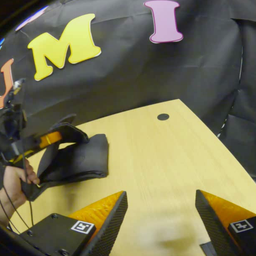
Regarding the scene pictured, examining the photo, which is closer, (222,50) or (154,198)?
(154,198)

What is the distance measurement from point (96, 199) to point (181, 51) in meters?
0.683

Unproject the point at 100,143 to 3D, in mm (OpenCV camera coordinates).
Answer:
(-99, 60, 461)

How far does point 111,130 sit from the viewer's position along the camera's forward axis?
55.4cm

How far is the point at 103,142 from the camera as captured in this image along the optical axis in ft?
1.548

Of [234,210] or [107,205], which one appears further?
[107,205]

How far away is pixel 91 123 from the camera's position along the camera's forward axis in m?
0.657

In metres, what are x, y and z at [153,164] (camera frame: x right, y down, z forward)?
(0.069, 0.114, 0.360)

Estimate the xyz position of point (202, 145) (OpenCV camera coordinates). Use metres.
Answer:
(0.216, 0.058, 0.349)

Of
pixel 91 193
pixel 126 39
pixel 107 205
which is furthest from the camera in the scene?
pixel 126 39

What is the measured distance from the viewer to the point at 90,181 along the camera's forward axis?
37.9cm

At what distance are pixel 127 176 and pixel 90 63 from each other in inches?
20.04

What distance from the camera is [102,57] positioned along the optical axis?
48.9 centimetres

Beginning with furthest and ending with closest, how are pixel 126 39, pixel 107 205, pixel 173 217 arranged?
pixel 126 39 → pixel 173 217 → pixel 107 205

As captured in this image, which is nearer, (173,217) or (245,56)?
(173,217)

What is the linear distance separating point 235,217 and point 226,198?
22.2 cm

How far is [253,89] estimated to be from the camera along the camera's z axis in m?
0.419

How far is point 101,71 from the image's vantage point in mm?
521

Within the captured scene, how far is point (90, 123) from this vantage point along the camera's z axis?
0.666 metres

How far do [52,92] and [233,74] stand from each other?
0.907 m

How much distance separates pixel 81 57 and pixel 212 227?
0.664 m

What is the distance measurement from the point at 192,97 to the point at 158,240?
0.656 metres

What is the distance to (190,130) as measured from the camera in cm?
41.8
